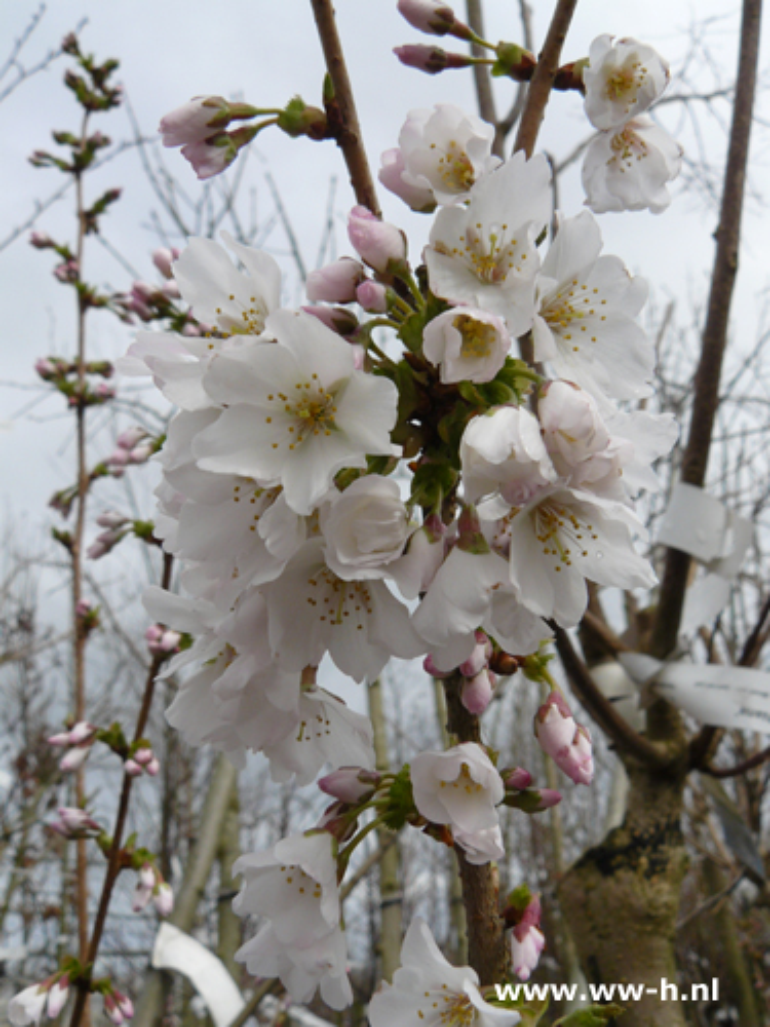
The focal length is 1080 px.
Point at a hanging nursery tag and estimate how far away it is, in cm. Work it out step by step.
Location: (695, 524)
Endpoints: (674, 485), (717, 557)
Span in pixels = √((717 − 674)² + (557 − 485)²) = 84 px
Actual span ≈ 3.0 cm
Depth = focal length × actual span ÷ span in pixels = 1080 × 3.0 ÷ 84 = 38.6 cm
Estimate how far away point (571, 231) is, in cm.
20.6
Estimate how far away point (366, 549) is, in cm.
18.4
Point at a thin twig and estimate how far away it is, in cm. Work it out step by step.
Location: (606, 707)
Endpoints: (553, 625), (658, 767)
Span in pixels = √((658 − 553)² + (767 − 625)²) = 177 px
Actual span ≈ 6.2 cm
Depth = focal length × actual span ÷ span in pixels = 1080 × 6.2 ÷ 177 = 37.8 cm
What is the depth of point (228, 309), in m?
0.216
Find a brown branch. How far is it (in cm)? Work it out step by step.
Location: (477, 876)
Endpoints: (456, 674), (489, 982)
Span in pixels = √((489 − 456)² + (982 − 674)²) = 310 px
Actual span ≈ 6.1 cm
Depth = focal length × actual span ÷ span in pixels = 1080 × 6.1 ÷ 310 = 21.3 cm
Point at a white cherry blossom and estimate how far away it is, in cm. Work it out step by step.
Location: (296, 411)
Endpoints: (198, 436), (395, 389)
Span in pixels = √((395 − 198)² + (436 − 389)²) = 203 px
Actual span ≈ 3.6 cm
Depth = focal length × actual span ÷ span in pixels = 1080 × 3.6 ÷ 203 = 19.2 cm
